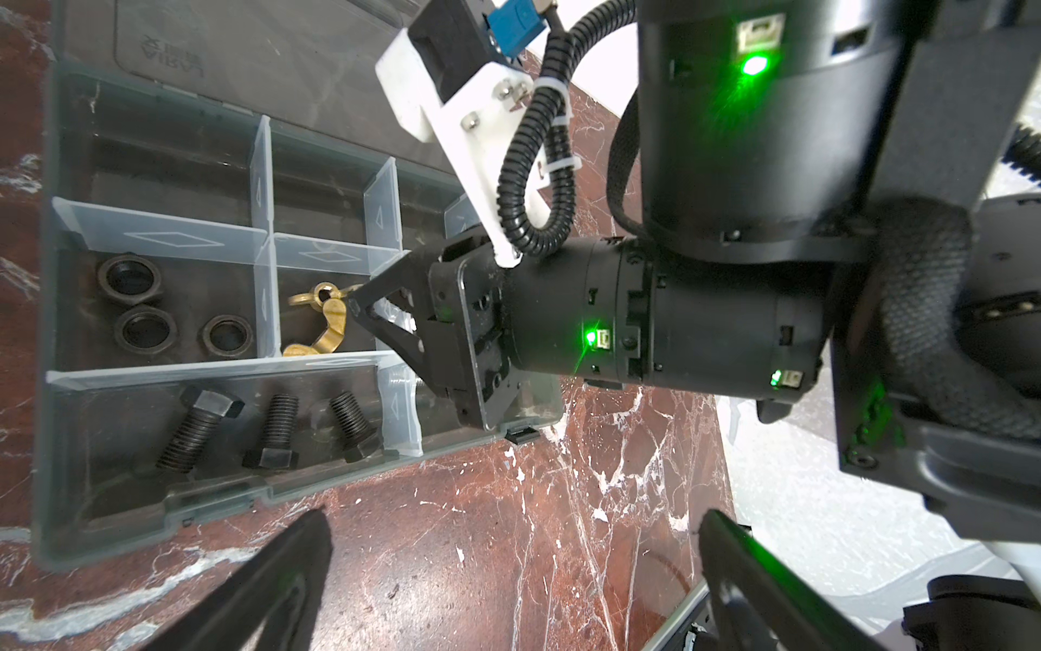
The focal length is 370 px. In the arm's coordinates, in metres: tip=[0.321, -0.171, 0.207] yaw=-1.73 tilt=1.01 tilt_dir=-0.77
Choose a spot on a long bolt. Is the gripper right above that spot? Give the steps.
Long bolt: pixel (182, 453)
Spot straight below the gripper: (329, 489)
Error right in the picture ≈ -0.063 m
Error up in the picture ≈ 0.017 m
Picture right, in the arm's axes = (cos(yaw), sin(yaw)) = (cos(-1.73), sin(-1.73)) = (-0.159, -0.987)
Picture up, in the arm's axes = (-sin(yaw), cos(yaw)) = (0.987, -0.159)
Move = error right * picture right + error up * picture up = -0.063 * (-0.159, -0.987) + 0.017 * (0.987, -0.159) = (0.027, 0.059) m
Target = tip + move = (0.321, -0.171) + (0.027, 0.059) = (0.348, -0.112) m
Length of the move = sqrt(0.027^2 + 0.059^2) = 0.065 m
Lined up (within 0.02 m)? 0.065 >= 0.02, so no
